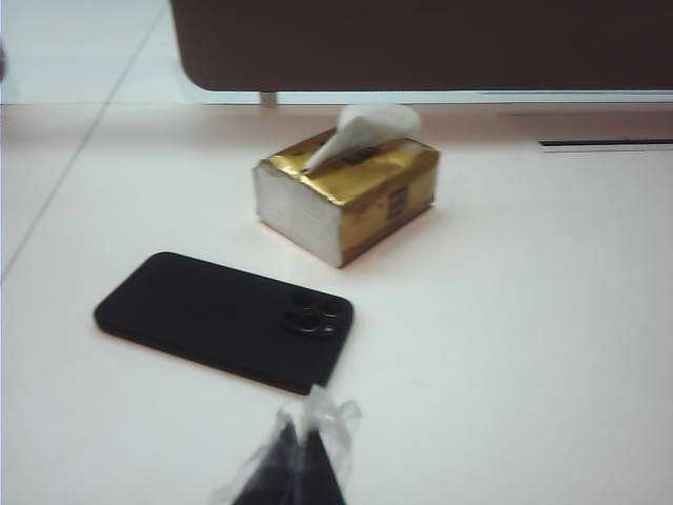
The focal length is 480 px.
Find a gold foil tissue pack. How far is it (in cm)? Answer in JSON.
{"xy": [347, 195], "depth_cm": 35.2}
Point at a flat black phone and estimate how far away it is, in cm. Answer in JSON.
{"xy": [223, 318], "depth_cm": 31.6}
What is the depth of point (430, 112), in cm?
64.2
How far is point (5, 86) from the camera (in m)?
0.64
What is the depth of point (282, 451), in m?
0.09
